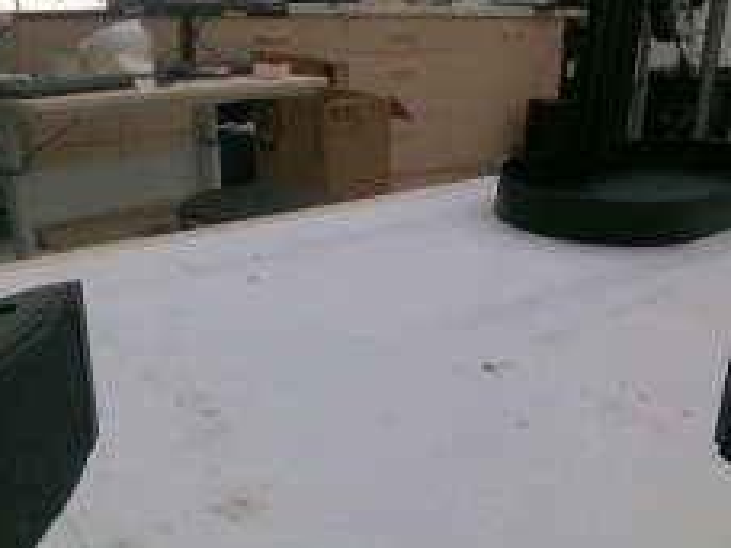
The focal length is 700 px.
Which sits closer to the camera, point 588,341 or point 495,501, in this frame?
Point 495,501 is closest.
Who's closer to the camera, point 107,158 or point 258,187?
point 258,187
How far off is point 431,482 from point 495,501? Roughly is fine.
It comes to 0.02 m.
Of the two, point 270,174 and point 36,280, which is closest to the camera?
Point 36,280, by the look of it.
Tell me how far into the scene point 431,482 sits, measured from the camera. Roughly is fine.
Around 0.22 m.
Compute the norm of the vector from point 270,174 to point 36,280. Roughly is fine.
Around 2.32 m.
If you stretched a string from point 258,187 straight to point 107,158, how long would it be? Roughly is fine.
The distance is about 0.79 m.
